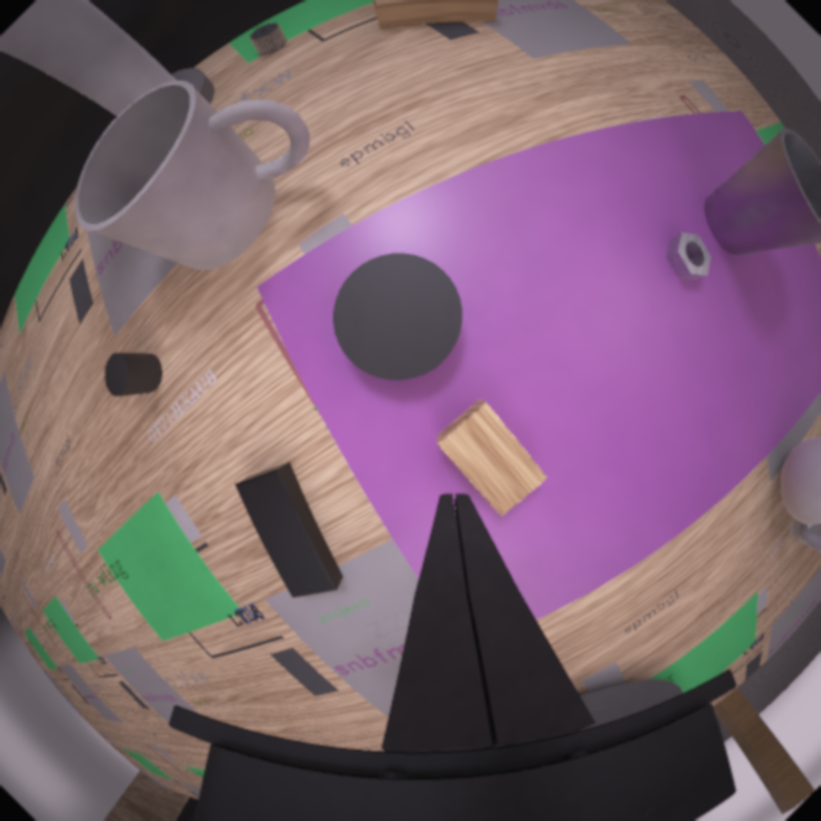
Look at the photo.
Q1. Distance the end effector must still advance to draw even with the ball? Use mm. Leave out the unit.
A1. 9

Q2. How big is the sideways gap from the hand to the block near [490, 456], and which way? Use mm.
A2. right by 21

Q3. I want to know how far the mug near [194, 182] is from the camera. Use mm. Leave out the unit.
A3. 104

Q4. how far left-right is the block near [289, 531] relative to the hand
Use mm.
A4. left by 80

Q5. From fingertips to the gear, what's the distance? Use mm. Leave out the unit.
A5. 339

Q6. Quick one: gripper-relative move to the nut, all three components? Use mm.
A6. right by 160, up by 95, forward by 91

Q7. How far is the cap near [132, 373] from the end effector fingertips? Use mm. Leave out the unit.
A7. 191

